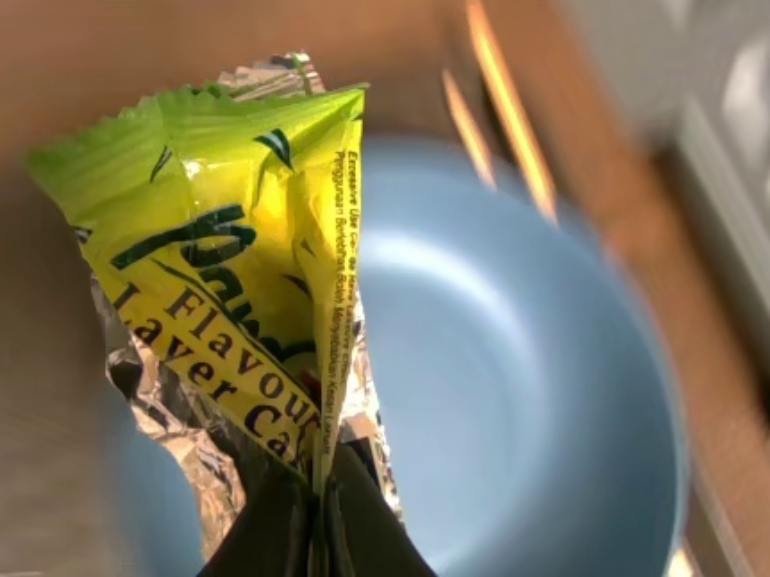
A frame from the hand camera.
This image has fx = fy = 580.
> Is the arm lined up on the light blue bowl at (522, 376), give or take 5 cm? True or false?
false
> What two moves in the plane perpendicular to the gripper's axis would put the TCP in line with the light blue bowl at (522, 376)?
9.4 cm to the right / 8.2 cm down
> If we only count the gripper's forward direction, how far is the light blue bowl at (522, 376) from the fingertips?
13.9 cm
